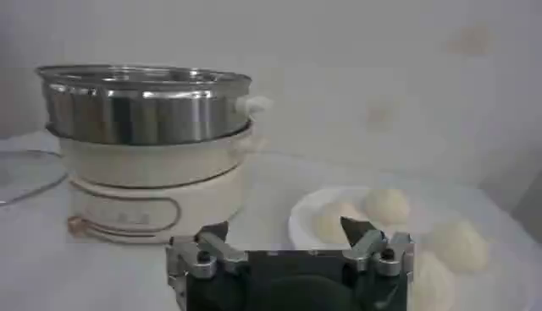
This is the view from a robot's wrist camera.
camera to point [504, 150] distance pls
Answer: 25.7 inches
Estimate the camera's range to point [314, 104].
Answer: 27.9 inches
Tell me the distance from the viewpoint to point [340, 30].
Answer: 25.2 inches
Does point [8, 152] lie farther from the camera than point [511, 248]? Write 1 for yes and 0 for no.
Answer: 1
